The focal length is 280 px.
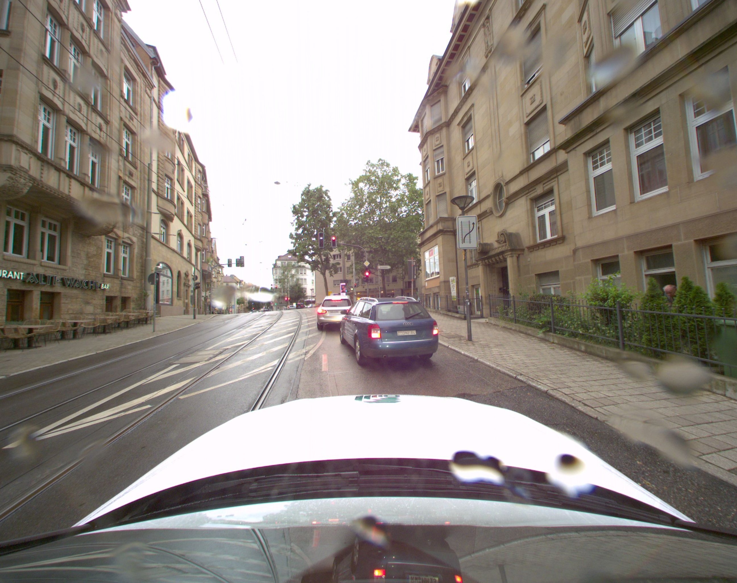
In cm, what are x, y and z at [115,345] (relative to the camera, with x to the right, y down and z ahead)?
(-949, 200, 1012)

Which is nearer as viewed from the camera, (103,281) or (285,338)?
(285,338)

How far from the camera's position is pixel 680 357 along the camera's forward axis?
4.66 metres

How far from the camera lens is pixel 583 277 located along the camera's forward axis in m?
8.25

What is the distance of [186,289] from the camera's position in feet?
92.4

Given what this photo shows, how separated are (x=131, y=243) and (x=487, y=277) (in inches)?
834

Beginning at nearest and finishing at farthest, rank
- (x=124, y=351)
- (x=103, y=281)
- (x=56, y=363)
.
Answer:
(x=56, y=363)
(x=124, y=351)
(x=103, y=281)

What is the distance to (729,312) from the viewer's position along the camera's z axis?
15.2 ft

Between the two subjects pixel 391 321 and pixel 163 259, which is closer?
pixel 391 321

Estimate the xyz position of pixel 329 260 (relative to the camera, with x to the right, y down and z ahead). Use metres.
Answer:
(-8.37, -5.46, 52.29)

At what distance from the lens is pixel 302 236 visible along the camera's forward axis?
2041 inches

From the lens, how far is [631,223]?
6960 millimetres

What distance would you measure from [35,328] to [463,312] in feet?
61.5

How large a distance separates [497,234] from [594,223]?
19.8 feet

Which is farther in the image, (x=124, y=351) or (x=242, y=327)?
(x=242, y=327)

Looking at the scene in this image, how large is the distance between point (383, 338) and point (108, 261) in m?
18.3

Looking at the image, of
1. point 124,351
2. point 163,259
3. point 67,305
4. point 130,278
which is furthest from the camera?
point 163,259

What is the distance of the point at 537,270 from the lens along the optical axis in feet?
37.0

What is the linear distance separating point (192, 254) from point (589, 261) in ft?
117

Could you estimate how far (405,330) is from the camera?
5.39 metres

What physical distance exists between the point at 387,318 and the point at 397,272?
4688 cm

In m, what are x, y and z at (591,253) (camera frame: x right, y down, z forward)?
(6.30, -1.03, 7.96)

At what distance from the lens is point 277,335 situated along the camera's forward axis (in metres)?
10.6
